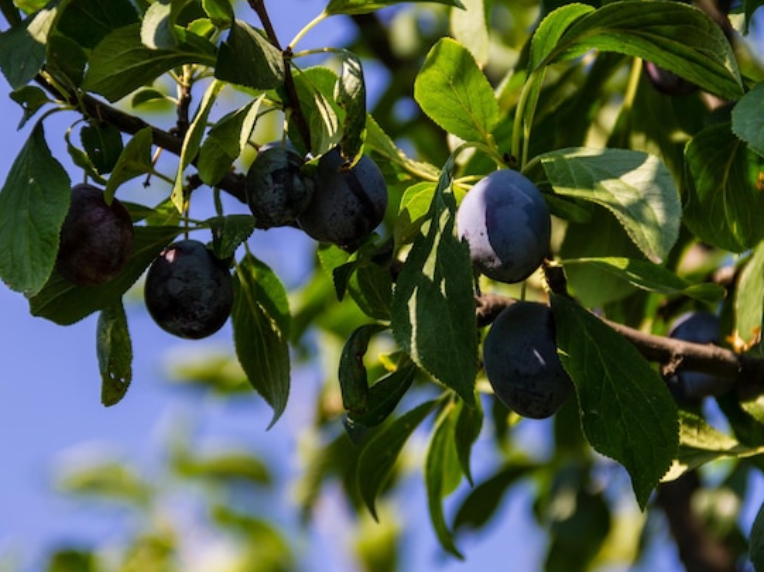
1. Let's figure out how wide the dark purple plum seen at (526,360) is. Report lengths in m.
0.027 m
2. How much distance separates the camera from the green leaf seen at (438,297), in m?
0.676 m
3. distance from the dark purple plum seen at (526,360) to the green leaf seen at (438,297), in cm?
6.7 cm
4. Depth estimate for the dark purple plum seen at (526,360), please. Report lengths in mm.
729 mm
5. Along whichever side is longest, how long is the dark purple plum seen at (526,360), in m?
0.042 m
